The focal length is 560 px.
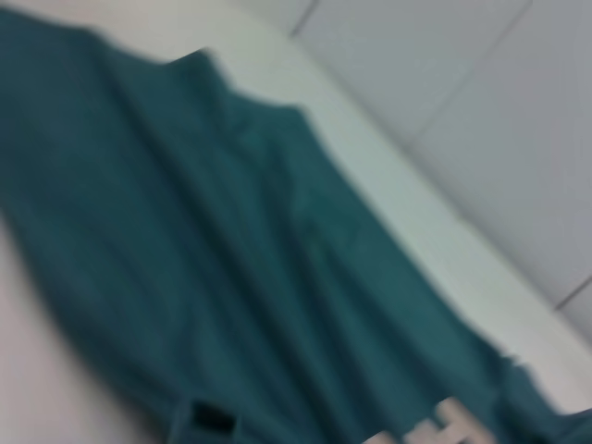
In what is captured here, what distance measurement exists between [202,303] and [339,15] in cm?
96.1

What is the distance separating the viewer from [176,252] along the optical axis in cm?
38.2

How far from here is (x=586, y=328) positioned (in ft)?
2.85

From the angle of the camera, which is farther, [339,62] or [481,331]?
[339,62]

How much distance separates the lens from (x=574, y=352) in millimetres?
773

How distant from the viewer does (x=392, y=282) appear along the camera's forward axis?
0.56 m

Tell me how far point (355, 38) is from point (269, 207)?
2.448 feet

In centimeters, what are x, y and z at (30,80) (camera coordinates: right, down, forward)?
(-19.5, -11.0, 43.0)

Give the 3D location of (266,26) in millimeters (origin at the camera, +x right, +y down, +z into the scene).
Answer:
(-47, -415, 1175)

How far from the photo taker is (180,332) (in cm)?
32.5

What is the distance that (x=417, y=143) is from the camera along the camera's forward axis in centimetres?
105.6

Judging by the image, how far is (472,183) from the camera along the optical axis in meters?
0.99

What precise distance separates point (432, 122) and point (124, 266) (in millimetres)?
817

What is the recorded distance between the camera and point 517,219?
93.6cm

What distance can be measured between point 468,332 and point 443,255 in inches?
7.45

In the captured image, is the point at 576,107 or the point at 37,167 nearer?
the point at 37,167

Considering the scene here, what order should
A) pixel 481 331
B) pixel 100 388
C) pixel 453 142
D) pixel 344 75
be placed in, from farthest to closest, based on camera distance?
1. pixel 344 75
2. pixel 453 142
3. pixel 481 331
4. pixel 100 388

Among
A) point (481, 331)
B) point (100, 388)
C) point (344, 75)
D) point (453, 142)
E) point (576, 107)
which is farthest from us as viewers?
point (344, 75)

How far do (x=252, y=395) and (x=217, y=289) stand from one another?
83 millimetres

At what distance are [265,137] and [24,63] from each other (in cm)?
26.2

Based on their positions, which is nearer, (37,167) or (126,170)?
(37,167)

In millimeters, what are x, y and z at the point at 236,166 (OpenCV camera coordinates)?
(-51, -57, 544)

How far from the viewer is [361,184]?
76.2cm
